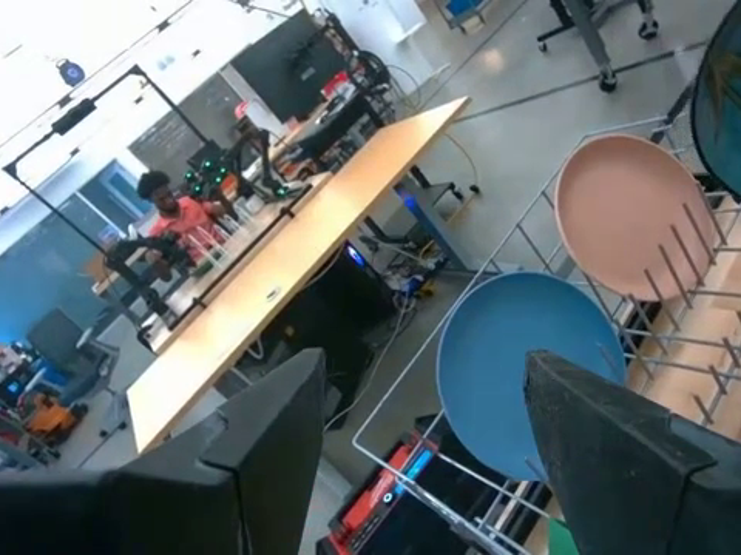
From the look of it, the pale pink plate at 629,185 is 574 millimetres from the camera.
From the image, the width of the pale pink plate at 629,185 is estimated at 194 millimetres.
